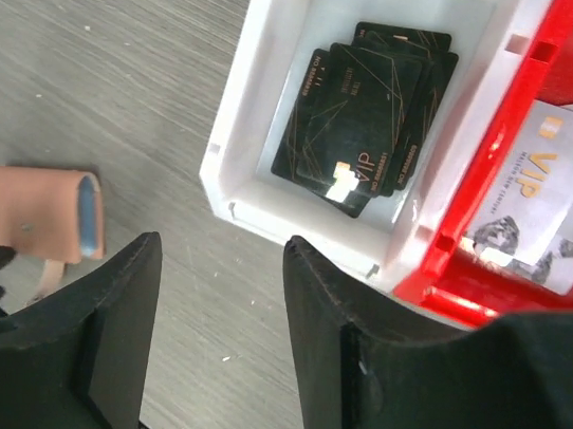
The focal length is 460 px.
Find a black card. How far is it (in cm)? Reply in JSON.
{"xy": [372, 77], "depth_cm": 27.2}
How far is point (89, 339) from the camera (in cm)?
7.4
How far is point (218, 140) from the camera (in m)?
0.243
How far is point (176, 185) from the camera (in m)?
0.344
